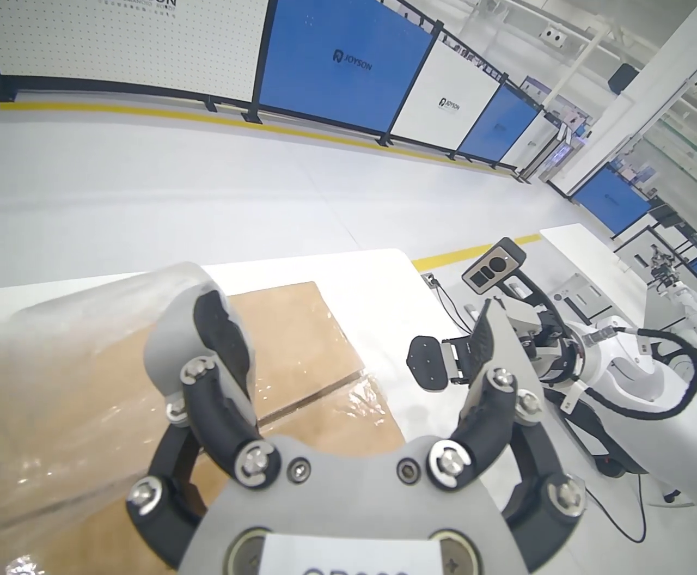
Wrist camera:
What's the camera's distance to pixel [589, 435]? 137.9 cm
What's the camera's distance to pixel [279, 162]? 184.3 cm
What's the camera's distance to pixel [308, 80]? 200.6 cm
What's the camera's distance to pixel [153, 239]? 110.0 cm
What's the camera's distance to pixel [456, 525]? 5.0 cm
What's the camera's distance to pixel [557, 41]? 399.9 cm
